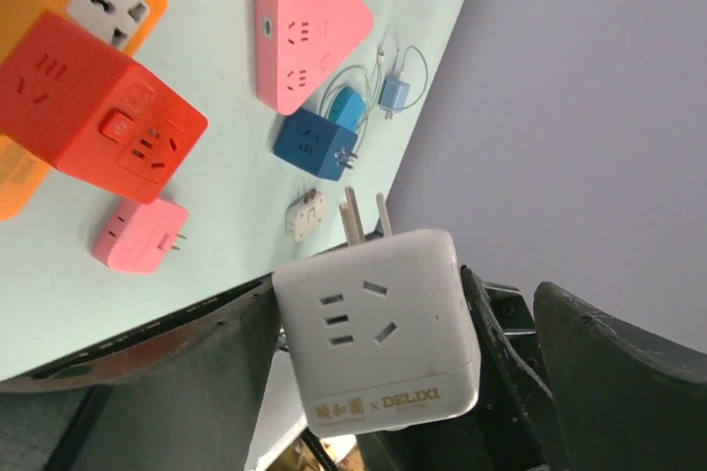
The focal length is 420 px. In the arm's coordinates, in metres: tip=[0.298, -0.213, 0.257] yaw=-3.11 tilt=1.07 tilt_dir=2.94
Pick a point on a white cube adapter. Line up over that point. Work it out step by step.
White cube adapter: pixel (373, 303)
Where the gripper would land: (104, 128)
Offset right in the picture ≈ -0.015 m, after correcting for the viewing angle (in raw pixels, the point is right of the landing spot)
Offset up in the picture ≈ 0.017 m, after correcting for the viewing angle (in raw pixels, the point is below the landing spot)
Picture right, in the arm's axes = (cos(yaw), sin(yaw)) = (cos(-3.11), sin(-3.11)) = (-1.000, -0.032)
Picture up, in the arm's axes = (-sin(yaw), cos(yaw)) = (0.032, -1.000)
Move = offset right · picture right + offset up · picture up = -0.015 · (-1.000, -0.032) + 0.017 · (0.032, -1.000) = (0.016, -0.017) m
Goal = tip + move = (0.298, -0.213) + (0.016, -0.017) = (0.314, -0.230) m
Distance to move = √(0.016² + (-0.017)²) = 0.023 m
Lined up already (within 0.02 m)? 0.023 ≥ 0.02, so no
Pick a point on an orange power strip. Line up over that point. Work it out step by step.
Orange power strip: pixel (119, 20)
Where the gripper would land: (104, 128)
Offset right in the picture ≈ 0.061 m
Offset up in the picture ≈ -0.005 m, after correcting for the viewing angle (in raw pixels, the point is above the landing spot)
Picture right, in the arm's axes = (cos(yaw), sin(yaw)) = (cos(-3.11), sin(-3.11)) = (-1.000, -0.032)
Picture up, in the arm's axes = (-sin(yaw), cos(yaw)) = (0.032, -1.000)
Move = offset right · picture right + offset up · picture up = 0.061 · (-1.000, -0.032) + (-0.005) · (0.032, -1.000) = (-0.061, 0.003) m
Goal = tip + move = (0.298, -0.213) + (-0.061, 0.003) = (0.237, -0.210) m
Distance to move = √((-0.061)² + 0.003²) = 0.061 m
Lined up already (within 0.02 m)? 0.061 ≥ 0.02, so no
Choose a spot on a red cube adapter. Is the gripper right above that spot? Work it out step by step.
Red cube adapter: pixel (86, 110)
Where the gripper would land: (104, 128)
Offset right in the picture ≈ 0.001 m
Offset up in the picture ≈ 0.008 m
Picture right, in the arm's axes = (cos(yaw), sin(yaw)) = (cos(-3.11), sin(-3.11)) = (-1.000, -0.032)
Picture up, in the arm's axes = (-sin(yaw), cos(yaw)) = (0.032, -1.000)
Move = offset right · picture right + offset up · picture up = 0.001 · (-1.000, -0.032) + 0.008 · (0.032, -1.000) = (-0.001, -0.008) m
Goal = tip + move = (0.298, -0.213) + (-0.001, -0.008) = (0.297, -0.221) m
Distance to move = √((-0.001)² + (-0.008)²) = 0.008 m
Lined up (within 0.02 m)? 0.008 < 0.02, so yes
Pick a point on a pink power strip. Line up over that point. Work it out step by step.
Pink power strip: pixel (312, 31)
Where the gripper would land: (104, 128)
Offset right in the picture ≈ 0.201 m
Offset up in the picture ≈ -0.098 m, after correcting for the viewing angle (in raw pixels, the point is above the landing spot)
Picture right, in the arm's axes = (cos(yaw), sin(yaw)) = (cos(-3.11), sin(-3.11)) = (-1.000, -0.032)
Picture up, in the arm's axes = (-sin(yaw), cos(yaw)) = (0.032, -1.000)
Move = offset right · picture right + offset up · picture up = 0.201 · (-1.000, -0.032) + (-0.098) · (0.032, -1.000) = (-0.204, 0.092) m
Goal = tip + move = (0.298, -0.213) + (-0.204, 0.092) = (0.094, -0.121) m
Distance to move = √((-0.204)² + 0.092²) = 0.224 m
Lined up already (within 0.02 m)? 0.224 ≥ 0.02, so no
